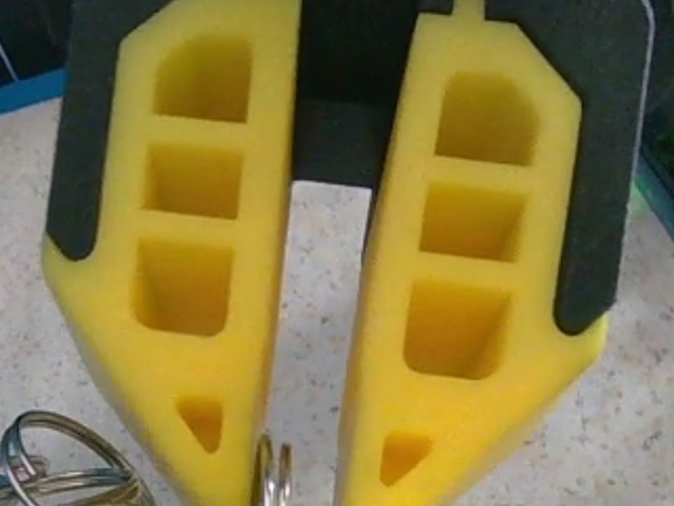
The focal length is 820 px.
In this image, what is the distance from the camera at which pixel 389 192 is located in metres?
0.09

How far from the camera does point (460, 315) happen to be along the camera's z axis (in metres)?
0.09

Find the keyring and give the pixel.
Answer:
(276,496)

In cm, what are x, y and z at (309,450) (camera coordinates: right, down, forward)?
(-1.1, 7.7, 31.6)

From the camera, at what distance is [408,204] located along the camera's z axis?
9.0cm

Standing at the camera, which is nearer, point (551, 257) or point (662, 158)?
point (551, 257)

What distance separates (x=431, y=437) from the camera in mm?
86

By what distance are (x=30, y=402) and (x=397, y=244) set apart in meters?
0.32

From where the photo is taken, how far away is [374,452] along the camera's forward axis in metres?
0.09

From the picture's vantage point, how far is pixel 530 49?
9.4cm

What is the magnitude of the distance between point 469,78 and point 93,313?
0.05 meters

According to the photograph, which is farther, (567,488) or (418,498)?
(567,488)

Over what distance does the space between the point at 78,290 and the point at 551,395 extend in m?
0.05

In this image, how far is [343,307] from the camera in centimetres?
37.0

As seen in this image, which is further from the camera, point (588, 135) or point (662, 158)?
point (662, 158)

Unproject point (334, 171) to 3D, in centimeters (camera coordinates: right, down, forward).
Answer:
(-0.1, -1.5, 14.8)

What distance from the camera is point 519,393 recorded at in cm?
8.7

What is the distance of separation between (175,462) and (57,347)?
1.081 feet
